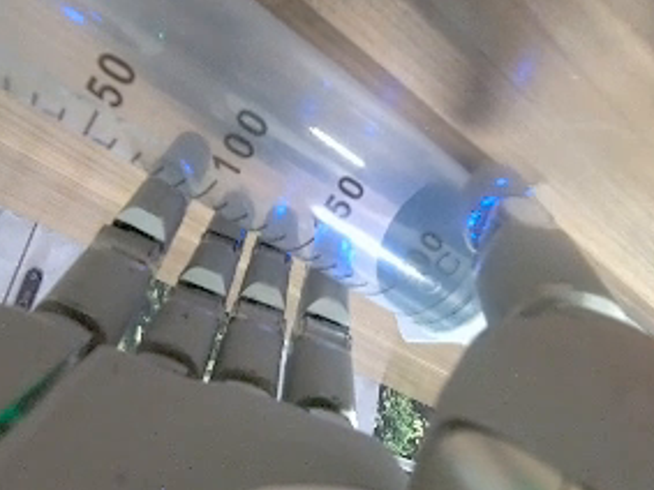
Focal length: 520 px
Question: Please tell me whether pixel x=648, y=299 or pixel x=629, y=223 is farther from the camera.
Answer: Pixel x=648, y=299.

Question: Which of pixel x=444, y=3 and pixel x=384, y=401 is at the greater distance from the camera?
Answer: Pixel x=384, y=401.

Question: closest to cam between pixel x=382, y=350 and pixel x=315, y=28?
Answer: Pixel x=315, y=28.

